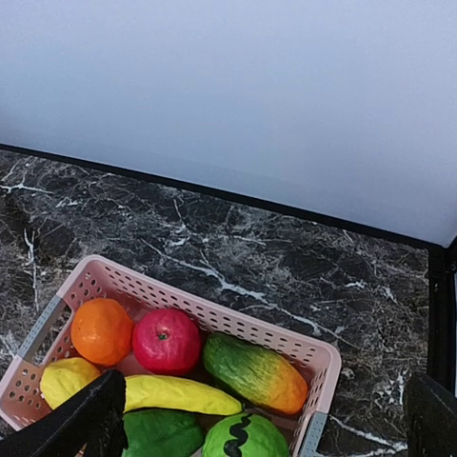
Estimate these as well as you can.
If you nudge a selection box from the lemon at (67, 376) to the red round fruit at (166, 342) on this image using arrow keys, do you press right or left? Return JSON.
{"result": "right"}
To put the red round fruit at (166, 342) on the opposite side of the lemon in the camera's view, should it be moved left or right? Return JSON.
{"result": "left"}
